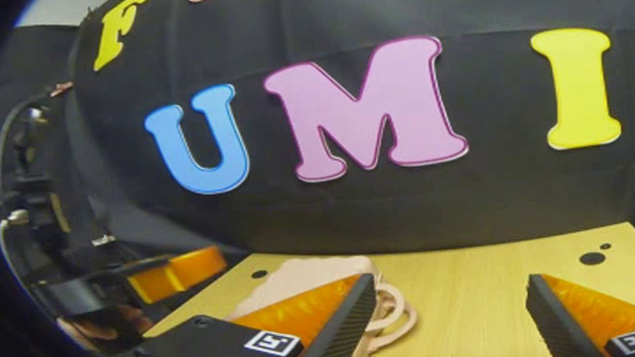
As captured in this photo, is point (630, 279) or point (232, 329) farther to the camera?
point (630, 279)

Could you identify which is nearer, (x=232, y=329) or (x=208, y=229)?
(x=232, y=329)

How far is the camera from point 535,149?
445 mm

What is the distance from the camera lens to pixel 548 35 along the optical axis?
0.339m

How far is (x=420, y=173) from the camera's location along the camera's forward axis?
561mm

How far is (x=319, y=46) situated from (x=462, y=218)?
497 millimetres

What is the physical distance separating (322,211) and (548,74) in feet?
1.889

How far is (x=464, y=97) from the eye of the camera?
18.03 inches

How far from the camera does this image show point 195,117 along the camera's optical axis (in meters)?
0.705

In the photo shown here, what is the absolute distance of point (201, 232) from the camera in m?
0.950

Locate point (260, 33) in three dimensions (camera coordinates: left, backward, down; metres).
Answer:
(0.158, -0.551, -0.332)

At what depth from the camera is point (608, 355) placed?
0.124 feet

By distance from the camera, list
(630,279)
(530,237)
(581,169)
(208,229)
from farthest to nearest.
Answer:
(208,229)
(530,237)
(581,169)
(630,279)

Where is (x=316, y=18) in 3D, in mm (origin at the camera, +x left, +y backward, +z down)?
(38, -495, -337)

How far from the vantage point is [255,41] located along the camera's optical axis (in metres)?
0.562

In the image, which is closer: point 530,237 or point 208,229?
point 530,237

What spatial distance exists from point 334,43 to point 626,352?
0.582 metres

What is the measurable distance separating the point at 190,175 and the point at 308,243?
415 millimetres

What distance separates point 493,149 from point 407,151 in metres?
0.164

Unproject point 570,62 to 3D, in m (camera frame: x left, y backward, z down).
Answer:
(-0.408, -0.342, -0.242)

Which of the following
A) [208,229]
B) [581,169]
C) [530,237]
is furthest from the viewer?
[208,229]

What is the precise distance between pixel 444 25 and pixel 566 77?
24.6 cm

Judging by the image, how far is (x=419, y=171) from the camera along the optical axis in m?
0.560
